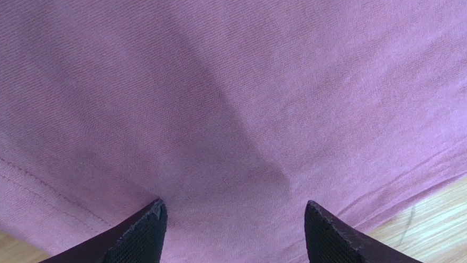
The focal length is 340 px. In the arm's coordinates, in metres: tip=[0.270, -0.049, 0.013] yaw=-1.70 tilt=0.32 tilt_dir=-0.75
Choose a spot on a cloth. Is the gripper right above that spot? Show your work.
Cloth: at (236, 93)
Going straight down, the gripper lands at: (229, 196)
Offset right in the picture ≈ 0.002 m
Offset up in the picture ≈ 0.050 m
Picture right, in the arm's axes = (cos(yaw), sin(yaw)) = (cos(-1.70), sin(-1.70)) = (-0.129, -0.992)
Picture up, in the arm's axes = (-sin(yaw), cos(yaw)) = (0.992, -0.129)
Move = offset right · picture right + offset up · picture up = 0.002 · (-0.129, -0.992) + 0.050 · (0.992, -0.129) = (0.049, -0.008) m
Goal = tip + move = (0.270, -0.049) + (0.049, -0.008) = (0.319, -0.057) m
Length of the move = √(0.049² + (-0.008)²) = 0.050 m
Lined up (within 0.02 m)? 0.050 ≥ 0.02, so no
